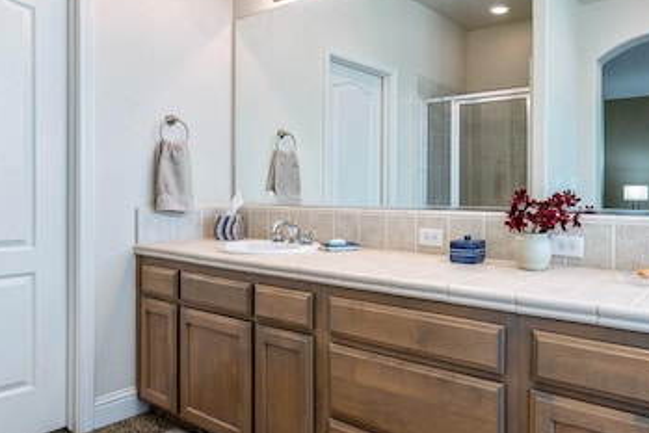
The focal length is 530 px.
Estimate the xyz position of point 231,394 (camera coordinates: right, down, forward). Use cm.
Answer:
(-34, 69, 213)

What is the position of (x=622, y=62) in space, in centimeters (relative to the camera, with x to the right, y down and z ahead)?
(102, -53, 166)

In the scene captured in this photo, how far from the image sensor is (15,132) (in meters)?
2.39

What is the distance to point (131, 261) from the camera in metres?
2.67

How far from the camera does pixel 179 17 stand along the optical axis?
9.24 feet

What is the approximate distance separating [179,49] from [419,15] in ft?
4.17

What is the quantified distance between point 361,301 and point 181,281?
1035mm

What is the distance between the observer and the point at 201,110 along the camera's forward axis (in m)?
2.90

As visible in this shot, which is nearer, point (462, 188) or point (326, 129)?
point (462, 188)

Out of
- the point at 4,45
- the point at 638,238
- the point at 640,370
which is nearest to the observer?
the point at 640,370

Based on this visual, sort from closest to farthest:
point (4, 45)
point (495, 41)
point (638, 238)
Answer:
point (638, 238) < point (495, 41) < point (4, 45)

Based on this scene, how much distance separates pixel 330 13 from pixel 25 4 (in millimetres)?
1288

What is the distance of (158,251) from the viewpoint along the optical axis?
251 centimetres

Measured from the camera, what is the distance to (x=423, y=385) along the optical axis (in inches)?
58.3

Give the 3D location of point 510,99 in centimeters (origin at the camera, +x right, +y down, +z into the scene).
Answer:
(73, -46, 194)

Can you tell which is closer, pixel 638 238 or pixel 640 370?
pixel 640 370

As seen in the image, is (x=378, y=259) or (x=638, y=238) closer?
(x=638, y=238)

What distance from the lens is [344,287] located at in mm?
1698

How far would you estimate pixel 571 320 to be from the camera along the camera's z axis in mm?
1177

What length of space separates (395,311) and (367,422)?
0.37 metres

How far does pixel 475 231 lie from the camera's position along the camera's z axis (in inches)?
79.0

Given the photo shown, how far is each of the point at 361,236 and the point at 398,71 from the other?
0.78 m

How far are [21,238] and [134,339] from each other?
2.20 ft
